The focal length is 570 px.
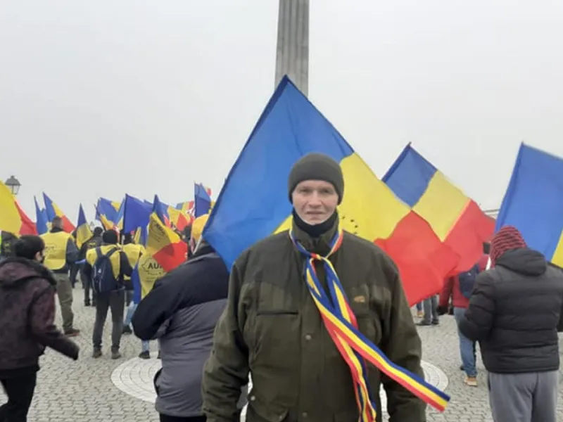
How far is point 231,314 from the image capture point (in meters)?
2.04

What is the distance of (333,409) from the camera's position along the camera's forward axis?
1.89m

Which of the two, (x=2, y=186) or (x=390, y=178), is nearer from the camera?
(x=390, y=178)

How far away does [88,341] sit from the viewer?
8.82 meters

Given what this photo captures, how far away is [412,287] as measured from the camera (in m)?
3.65

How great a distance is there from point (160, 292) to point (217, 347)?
0.89 meters

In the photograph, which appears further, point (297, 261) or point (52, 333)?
point (52, 333)

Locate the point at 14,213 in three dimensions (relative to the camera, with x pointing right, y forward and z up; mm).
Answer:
(-3636, 7828, -34)

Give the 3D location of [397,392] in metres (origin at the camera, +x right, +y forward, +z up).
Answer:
(0.40, 1.98, -0.63)

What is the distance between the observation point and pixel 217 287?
114 inches

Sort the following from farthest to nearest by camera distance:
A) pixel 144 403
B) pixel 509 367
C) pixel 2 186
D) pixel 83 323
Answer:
pixel 83 323 → pixel 2 186 → pixel 144 403 → pixel 509 367

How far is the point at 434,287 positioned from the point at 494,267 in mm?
381

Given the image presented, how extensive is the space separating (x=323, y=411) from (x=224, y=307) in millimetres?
1119

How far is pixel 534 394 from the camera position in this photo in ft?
11.2

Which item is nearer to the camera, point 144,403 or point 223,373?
point 223,373

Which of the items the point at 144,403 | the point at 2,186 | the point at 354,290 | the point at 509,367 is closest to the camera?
the point at 354,290

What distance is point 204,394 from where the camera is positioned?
2.04m

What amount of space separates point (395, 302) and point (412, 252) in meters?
1.78

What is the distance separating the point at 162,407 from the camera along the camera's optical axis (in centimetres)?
293

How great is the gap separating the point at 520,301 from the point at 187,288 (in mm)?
1909

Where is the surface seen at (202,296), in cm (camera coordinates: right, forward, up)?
(-39, 287, -43)

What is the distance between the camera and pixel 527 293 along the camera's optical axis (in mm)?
3311

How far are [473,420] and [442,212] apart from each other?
1951mm
